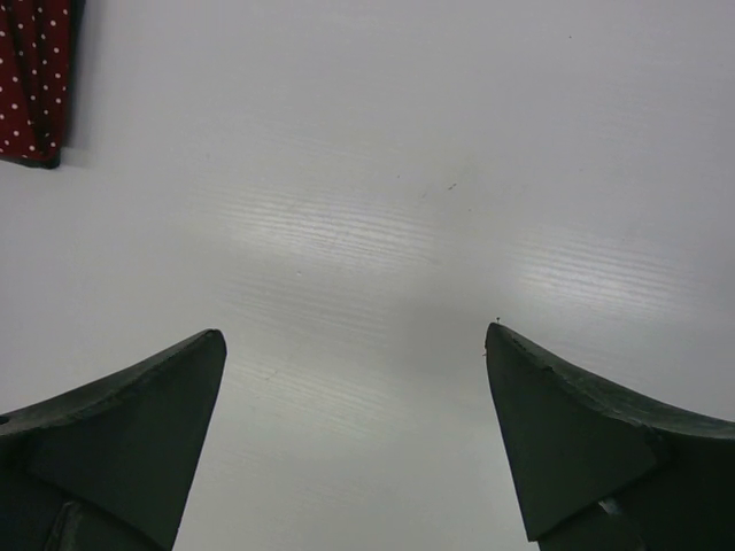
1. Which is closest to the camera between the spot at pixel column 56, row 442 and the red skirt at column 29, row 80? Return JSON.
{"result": "spot at pixel column 56, row 442"}
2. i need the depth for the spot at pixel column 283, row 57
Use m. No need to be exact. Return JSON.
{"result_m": 0.32}
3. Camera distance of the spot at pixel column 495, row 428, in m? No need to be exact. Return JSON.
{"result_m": 0.30}
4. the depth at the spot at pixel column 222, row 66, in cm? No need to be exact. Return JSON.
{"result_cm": 33}
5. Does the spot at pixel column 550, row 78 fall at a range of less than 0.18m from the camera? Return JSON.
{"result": false}
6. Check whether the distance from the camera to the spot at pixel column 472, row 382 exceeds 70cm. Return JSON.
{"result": false}
